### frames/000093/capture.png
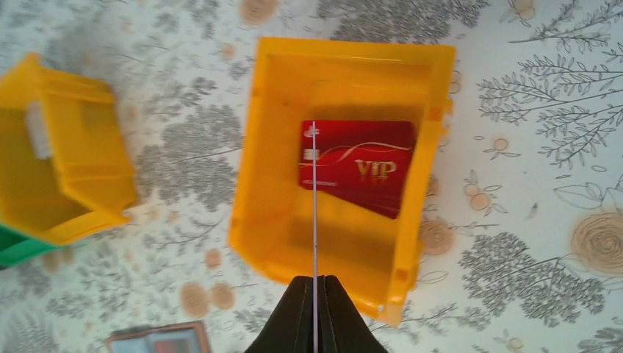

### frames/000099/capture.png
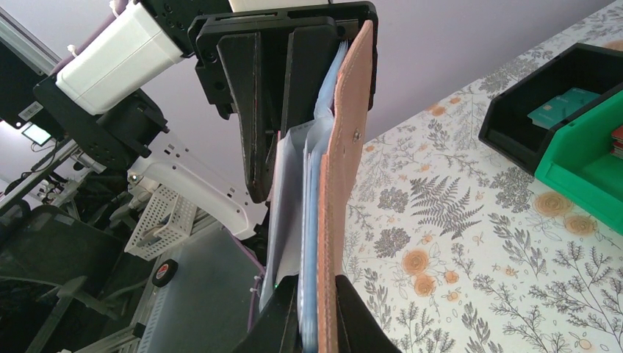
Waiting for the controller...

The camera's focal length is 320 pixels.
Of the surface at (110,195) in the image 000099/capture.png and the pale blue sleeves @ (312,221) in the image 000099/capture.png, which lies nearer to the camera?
The pale blue sleeves @ (312,221) in the image 000099/capture.png
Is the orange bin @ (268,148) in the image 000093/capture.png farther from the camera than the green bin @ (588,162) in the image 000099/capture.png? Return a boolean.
False
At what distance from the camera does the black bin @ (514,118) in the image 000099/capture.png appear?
497 mm
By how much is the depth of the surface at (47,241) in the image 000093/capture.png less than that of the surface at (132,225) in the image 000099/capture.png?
1727 mm
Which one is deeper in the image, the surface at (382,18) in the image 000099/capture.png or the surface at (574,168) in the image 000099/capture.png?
The surface at (382,18) in the image 000099/capture.png
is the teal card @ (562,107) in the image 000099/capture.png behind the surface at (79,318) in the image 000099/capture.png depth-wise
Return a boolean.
False
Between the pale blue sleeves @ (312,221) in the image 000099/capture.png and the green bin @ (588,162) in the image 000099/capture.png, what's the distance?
495 mm
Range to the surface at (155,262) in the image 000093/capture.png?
356 mm
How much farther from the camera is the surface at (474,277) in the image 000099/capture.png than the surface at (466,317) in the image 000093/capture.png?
174 mm
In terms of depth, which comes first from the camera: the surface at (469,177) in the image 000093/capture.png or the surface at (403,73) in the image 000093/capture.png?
The surface at (403,73) in the image 000093/capture.png
